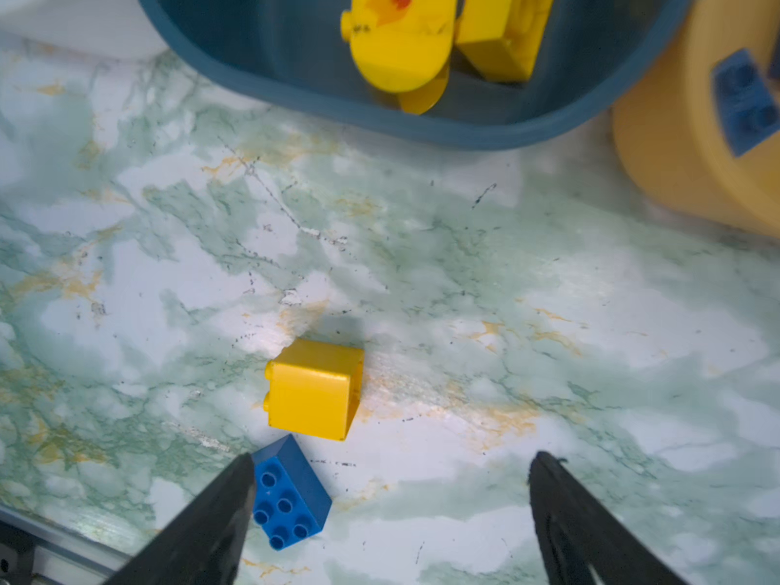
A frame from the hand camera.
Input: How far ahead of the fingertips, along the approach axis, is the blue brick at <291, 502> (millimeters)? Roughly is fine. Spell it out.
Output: Forty-six millimetres.
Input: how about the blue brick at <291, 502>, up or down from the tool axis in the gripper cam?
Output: Down.
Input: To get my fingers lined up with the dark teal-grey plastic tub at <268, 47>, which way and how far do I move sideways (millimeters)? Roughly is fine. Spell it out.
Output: Left by fifty-three millimetres.
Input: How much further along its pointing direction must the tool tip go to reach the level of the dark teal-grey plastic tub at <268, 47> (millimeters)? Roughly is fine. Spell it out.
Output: One hundred twenty-one millimetres.
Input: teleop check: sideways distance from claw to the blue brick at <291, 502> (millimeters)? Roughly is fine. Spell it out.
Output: Left by fifty millimetres.
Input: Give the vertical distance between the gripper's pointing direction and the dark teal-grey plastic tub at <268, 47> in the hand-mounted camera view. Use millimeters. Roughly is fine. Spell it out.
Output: Up by one hundred twelve millimetres.
